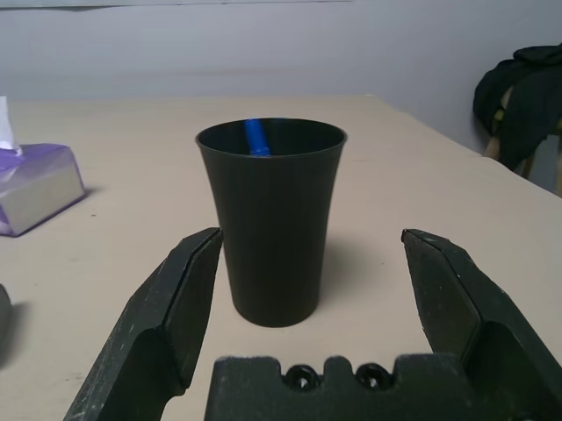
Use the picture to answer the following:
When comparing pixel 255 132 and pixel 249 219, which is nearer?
pixel 249 219

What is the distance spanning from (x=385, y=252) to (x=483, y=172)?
0.258m

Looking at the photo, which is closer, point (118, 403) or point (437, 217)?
point (118, 403)

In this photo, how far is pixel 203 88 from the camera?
1.401 meters

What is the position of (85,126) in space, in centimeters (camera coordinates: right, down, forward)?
(-40.5, -17.8, 73.5)

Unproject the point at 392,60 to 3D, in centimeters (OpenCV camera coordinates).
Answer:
(46.7, -59.7, 136.7)

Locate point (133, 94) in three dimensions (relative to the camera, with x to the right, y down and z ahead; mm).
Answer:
(-581, -473, 1407)

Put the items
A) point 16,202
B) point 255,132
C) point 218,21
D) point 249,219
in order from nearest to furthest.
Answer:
point 249,219 < point 255,132 < point 16,202 < point 218,21

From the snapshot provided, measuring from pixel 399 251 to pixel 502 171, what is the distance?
10.69 inches

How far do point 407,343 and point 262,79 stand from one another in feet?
4.394

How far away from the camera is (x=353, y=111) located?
82.8cm

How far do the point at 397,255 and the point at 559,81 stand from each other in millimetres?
1241

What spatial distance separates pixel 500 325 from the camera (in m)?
0.074

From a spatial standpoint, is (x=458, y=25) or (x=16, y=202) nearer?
(x=16, y=202)

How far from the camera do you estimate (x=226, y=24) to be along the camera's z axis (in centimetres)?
130.1

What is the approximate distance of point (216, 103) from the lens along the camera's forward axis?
3.157 ft

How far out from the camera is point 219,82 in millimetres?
1394

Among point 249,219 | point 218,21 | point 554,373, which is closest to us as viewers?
point 554,373

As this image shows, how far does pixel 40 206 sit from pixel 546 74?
1.443m

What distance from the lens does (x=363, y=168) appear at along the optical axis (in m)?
0.470

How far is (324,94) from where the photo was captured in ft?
4.663

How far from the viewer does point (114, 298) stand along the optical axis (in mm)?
242

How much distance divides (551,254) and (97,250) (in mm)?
380
